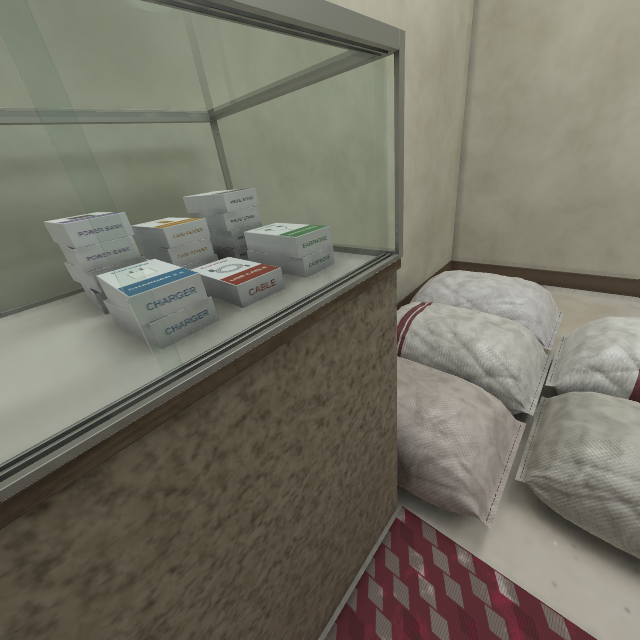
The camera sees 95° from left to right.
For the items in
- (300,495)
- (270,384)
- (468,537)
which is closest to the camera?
(270,384)

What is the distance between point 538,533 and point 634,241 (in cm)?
169.5

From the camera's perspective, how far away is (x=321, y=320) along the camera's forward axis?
0.377 meters

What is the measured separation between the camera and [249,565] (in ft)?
1.260

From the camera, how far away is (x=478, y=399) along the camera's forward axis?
83.8 centimetres

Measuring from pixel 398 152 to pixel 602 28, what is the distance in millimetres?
1865

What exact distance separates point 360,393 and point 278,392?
200mm

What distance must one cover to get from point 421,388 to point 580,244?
161.9 centimetres

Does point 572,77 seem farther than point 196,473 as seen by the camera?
Yes

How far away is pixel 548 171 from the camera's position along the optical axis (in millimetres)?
1669

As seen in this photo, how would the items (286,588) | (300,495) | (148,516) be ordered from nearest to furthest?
(148,516), (300,495), (286,588)

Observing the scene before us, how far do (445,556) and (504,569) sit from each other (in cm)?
12.8

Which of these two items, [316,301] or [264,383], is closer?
[264,383]

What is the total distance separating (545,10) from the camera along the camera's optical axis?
56.19 inches

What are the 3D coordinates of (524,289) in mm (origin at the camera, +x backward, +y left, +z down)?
(-1271, -887, -132)

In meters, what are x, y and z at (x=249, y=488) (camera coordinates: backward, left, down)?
(-0.349, 0.084, 0.201)

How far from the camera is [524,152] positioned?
1702mm

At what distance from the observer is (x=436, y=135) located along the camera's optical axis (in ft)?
5.284

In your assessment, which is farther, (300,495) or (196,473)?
(300,495)

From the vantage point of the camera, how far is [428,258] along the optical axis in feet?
6.300

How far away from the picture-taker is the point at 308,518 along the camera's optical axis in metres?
0.471

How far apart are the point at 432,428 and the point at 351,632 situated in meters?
0.466

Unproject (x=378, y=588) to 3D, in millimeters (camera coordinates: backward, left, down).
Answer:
(-679, -136, 622)
